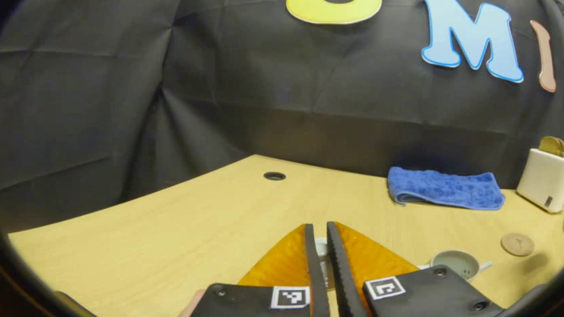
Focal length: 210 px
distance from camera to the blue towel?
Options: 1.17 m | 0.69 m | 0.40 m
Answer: 0.40 m
